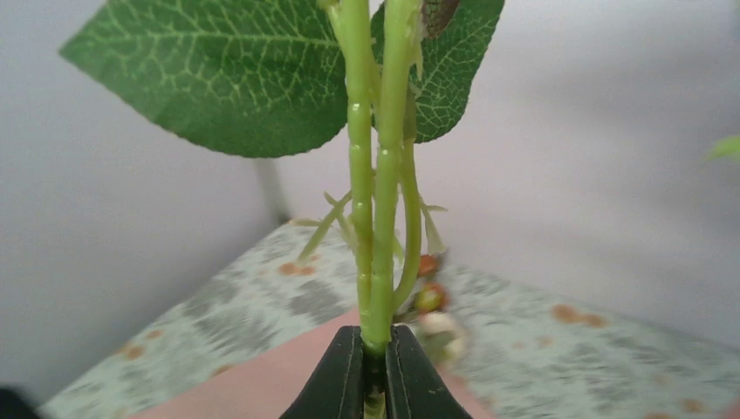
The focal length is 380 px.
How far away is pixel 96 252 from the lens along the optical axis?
0.586 m

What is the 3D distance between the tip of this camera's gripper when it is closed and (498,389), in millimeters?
470

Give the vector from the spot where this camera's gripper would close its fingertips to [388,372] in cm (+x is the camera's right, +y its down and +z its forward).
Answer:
(0.1, -0.4, -2.5)

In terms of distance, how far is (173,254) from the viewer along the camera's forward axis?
695 mm

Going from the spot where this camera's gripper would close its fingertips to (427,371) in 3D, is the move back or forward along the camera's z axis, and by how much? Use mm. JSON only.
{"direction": "back", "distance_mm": 27}

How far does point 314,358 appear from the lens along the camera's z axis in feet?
1.836

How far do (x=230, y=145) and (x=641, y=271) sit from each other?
0.613 meters

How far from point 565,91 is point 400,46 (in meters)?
0.468

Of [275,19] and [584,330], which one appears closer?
[275,19]

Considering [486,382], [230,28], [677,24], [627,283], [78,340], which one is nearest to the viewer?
[230,28]

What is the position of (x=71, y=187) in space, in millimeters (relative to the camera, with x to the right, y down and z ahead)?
(-437, -37, 539)

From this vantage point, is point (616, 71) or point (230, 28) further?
point (616, 71)

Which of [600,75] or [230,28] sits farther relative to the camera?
[600,75]

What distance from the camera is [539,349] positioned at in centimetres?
53.3

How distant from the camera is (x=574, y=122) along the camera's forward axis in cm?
47.1

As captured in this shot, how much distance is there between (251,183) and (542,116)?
594 millimetres

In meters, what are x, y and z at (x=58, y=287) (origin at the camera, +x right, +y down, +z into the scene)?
(-0.466, 0.111, 0.552)

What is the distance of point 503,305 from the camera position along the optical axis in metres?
0.607

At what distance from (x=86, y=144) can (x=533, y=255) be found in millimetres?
703

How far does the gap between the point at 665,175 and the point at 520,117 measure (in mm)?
184

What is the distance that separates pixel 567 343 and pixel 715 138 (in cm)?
31.3

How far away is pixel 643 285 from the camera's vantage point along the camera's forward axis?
1.733 ft

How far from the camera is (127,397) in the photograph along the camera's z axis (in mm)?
535

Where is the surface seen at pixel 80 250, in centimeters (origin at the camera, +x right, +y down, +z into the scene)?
(-44.5, 5.8, 56.7)

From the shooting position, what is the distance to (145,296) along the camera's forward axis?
2.182ft

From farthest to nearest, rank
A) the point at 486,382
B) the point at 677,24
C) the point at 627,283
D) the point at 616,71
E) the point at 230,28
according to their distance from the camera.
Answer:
the point at 627,283 > the point at 486,382 > the point at 616,71 > the point at 677,24 > the point at 230,28

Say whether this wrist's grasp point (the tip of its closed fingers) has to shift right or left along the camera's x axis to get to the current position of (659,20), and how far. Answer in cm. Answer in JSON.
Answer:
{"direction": "right", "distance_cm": 29.1}
